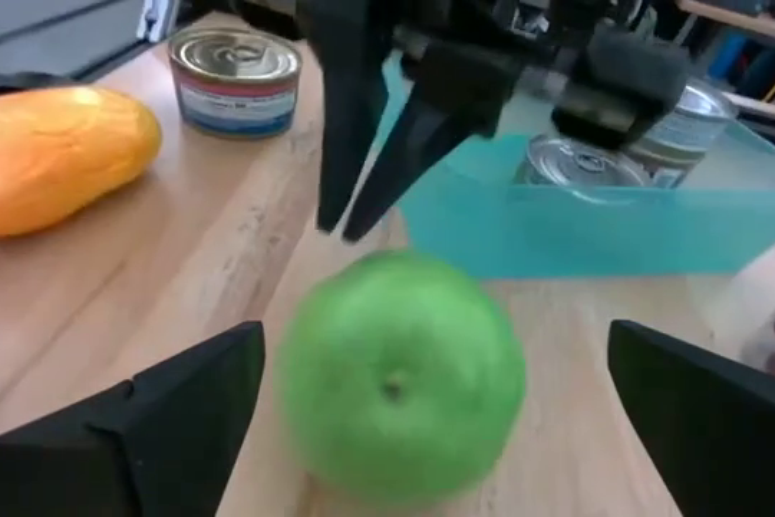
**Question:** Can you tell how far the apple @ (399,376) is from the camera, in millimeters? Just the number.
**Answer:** 121

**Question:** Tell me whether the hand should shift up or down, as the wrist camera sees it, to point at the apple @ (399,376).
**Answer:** down

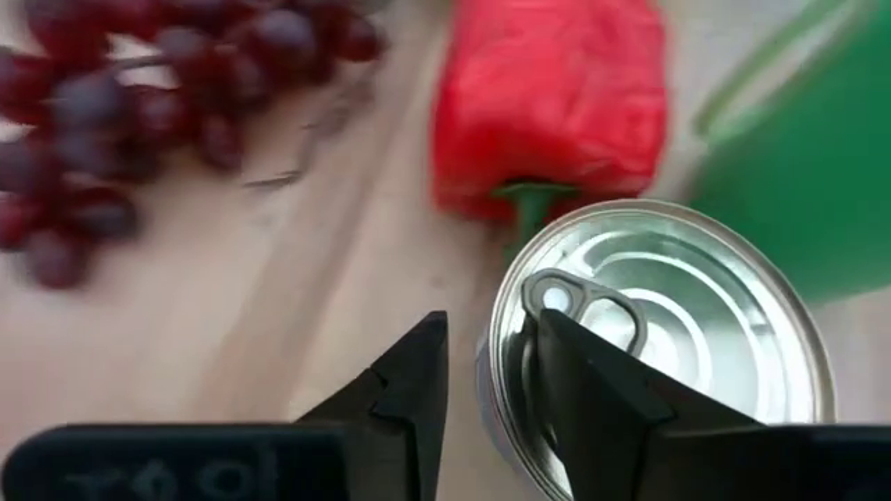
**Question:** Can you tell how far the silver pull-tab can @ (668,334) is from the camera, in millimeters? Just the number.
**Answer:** 109

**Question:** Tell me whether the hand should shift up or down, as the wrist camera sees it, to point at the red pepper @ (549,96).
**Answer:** up

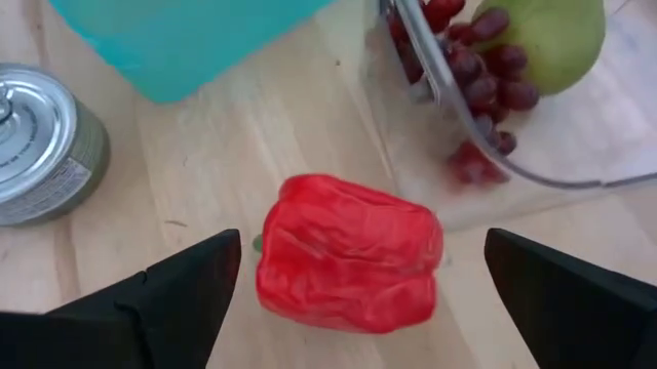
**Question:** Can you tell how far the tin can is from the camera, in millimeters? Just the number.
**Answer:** 167

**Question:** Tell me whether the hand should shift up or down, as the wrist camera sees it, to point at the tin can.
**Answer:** up

